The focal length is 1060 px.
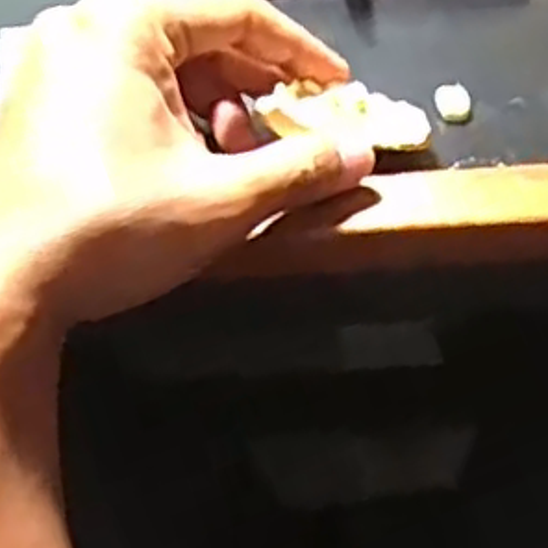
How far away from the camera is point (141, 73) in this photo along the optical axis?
294 millimetres

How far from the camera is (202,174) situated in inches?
11.61

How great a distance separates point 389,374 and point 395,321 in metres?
0.029

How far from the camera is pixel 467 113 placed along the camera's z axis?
14.51 inches

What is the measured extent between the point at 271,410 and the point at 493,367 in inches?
4.93

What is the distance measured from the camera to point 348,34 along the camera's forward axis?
0.399 metres

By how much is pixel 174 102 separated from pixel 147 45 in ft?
0.061

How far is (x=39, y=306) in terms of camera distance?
0.282 meters

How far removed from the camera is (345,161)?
333mm

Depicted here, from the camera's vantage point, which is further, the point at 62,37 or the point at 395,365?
the point at 395,365

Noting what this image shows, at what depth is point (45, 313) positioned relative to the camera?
284mm

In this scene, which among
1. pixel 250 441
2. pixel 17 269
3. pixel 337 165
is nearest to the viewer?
pixel 17 269

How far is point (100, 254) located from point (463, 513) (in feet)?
1.175

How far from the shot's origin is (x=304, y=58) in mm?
341

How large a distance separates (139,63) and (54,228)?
5.3 cm

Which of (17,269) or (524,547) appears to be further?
(524,547)

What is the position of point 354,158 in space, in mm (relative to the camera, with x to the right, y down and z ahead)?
(26, -37, 335)

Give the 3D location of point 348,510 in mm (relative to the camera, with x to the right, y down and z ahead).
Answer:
(40, 124, 577)

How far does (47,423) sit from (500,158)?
172 millimetres

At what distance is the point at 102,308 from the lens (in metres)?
0.299

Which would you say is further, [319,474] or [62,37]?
[319,474]

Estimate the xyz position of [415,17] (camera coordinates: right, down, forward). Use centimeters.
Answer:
(5.5, -9.9, 40.2)

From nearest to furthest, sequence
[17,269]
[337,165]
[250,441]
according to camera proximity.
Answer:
1. [17,269]
2. [337,165]
3. [250,441]
